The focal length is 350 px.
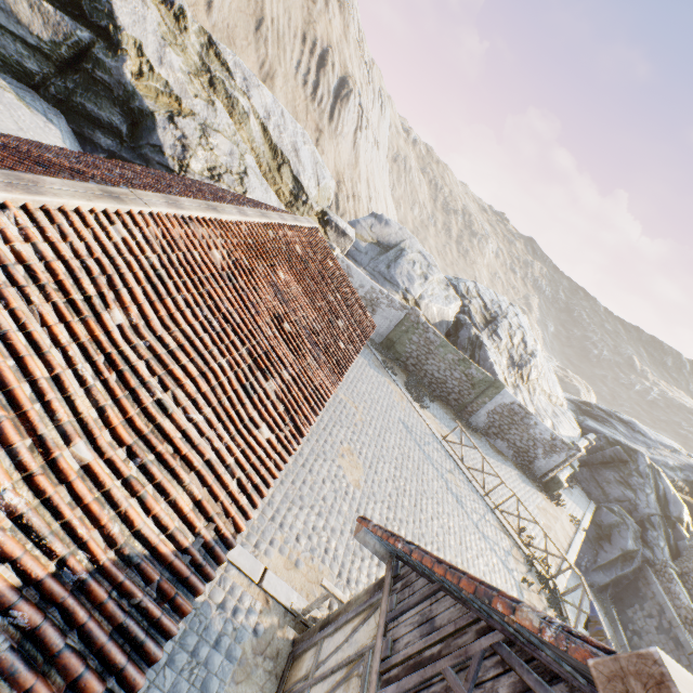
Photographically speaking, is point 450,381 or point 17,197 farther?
point 450,381

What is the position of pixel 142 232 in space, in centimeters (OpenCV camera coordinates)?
(-283, -158, 480)

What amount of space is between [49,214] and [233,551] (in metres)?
6.30

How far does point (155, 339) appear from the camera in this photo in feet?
13.8

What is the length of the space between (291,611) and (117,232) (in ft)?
23.5

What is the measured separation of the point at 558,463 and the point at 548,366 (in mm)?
17385

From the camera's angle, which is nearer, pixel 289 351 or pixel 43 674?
pixel 43 674

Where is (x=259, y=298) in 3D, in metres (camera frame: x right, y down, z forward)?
(-1.68, -0.93, 6.66)

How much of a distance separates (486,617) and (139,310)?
482 cm

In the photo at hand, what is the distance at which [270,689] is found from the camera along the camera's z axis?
5602 millimetres

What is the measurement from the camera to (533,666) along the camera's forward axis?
8.29ft

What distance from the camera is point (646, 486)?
2475cm

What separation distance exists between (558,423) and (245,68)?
29.5 metres

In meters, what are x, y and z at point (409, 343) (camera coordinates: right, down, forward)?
(3.73, -0.16, 20.42)

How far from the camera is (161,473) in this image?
11.4 feet

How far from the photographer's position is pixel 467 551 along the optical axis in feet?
37.9

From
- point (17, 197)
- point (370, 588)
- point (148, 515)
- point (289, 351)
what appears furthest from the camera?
point (289, 351)

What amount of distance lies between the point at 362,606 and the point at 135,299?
543 cm

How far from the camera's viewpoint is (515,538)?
46.4ft

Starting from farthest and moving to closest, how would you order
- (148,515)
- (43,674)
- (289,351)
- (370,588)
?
(289,351) > (370,588) > (148,515) > (43,674)

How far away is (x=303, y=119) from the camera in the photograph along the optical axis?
3509 cm

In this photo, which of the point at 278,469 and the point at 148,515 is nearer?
the point at 148,515

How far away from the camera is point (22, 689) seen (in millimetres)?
2129
